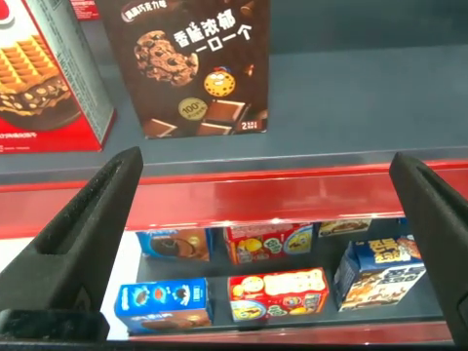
Looking through the camera, the orange box at (281, 293) is about 449 mm away.
Judging from the image, the orange box at (281, 293) is about 139 mm long.
